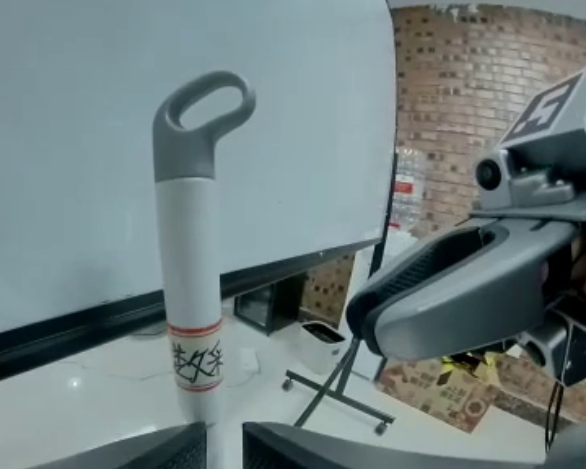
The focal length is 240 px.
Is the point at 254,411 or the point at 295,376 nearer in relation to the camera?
the point at 254,411

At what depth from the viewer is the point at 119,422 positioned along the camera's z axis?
642 mm

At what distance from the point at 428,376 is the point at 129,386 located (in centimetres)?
155.4

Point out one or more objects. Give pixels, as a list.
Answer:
- white tubular broom handle (188, 262)

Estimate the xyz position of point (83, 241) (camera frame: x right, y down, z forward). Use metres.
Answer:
(-0.085, -0.001, 0.079)

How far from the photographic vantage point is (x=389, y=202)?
95.5 cm

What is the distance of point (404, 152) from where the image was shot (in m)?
1.362

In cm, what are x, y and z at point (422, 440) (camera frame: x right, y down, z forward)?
(69.6, 91.8, 91.8)

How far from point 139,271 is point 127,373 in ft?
4.336

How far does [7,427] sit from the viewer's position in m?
0.343

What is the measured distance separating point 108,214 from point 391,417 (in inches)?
51.21

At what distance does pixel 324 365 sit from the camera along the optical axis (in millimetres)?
1325

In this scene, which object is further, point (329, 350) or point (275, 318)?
point (275, 318)

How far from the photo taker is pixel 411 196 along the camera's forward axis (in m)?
1.355

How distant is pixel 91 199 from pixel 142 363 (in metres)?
1.401

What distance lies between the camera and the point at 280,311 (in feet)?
5.788

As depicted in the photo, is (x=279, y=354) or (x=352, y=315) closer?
(x=352, y=315)

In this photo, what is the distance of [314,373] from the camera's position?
133.1 centimetres
